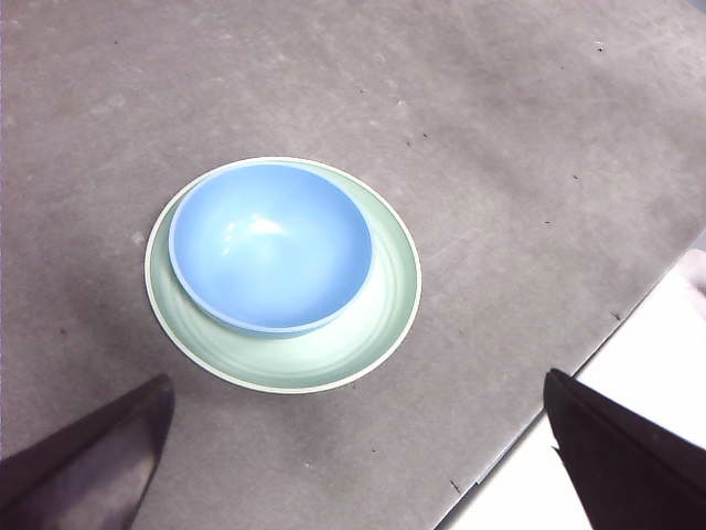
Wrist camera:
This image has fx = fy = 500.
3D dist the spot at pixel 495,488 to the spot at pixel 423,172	27.9 centimeters
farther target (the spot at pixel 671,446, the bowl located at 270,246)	the bowl located at 270,246
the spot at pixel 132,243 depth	37.8 centimeters
